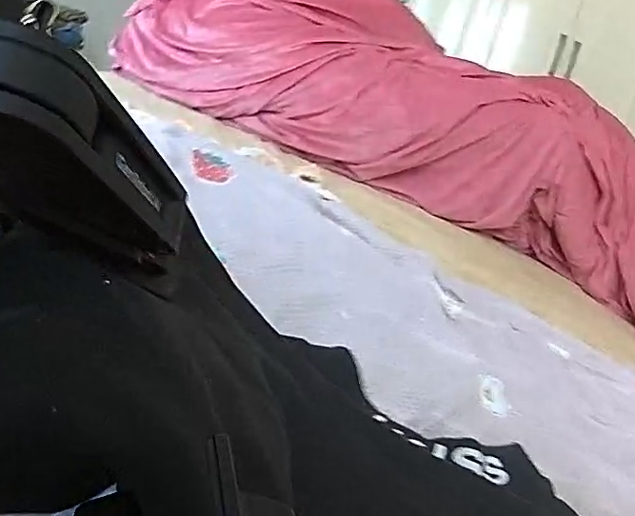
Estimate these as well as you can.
I want to know how far point x=303, y=211 is from the camera.
1) 0.217 metres
2) 0.128 metres
3) 0.365 metres
4) 0.615 metres
4)
What's the camera's distance to point x=299, y=9?
1) 2.080 metres
2) 1.217 metres
2)
Which sits further from the lens, point x=6, y=160 or point x=167, y=23?
1) point x=167, y=23
2) point x=6, y=160
1)
Estimate depth: point x=242, y=88.
1) 1.775 metres
2) 2.767 metres
3) 1.138 metres
3)
